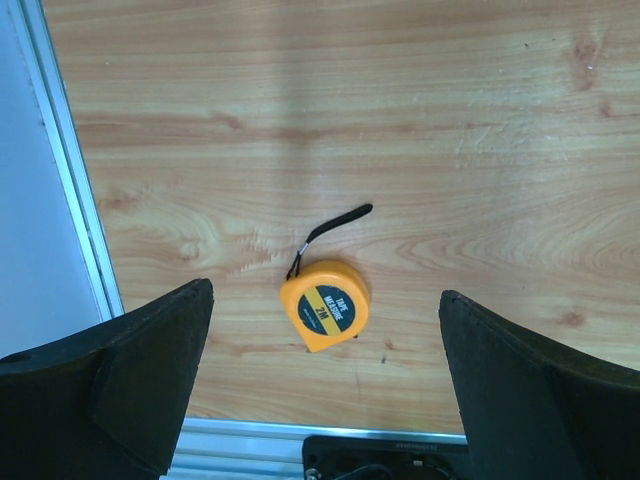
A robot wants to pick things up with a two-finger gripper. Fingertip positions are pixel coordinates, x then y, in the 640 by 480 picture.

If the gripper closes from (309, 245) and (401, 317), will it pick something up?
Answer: No

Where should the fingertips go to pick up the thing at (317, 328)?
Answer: [[290, 243], [369, 326]]

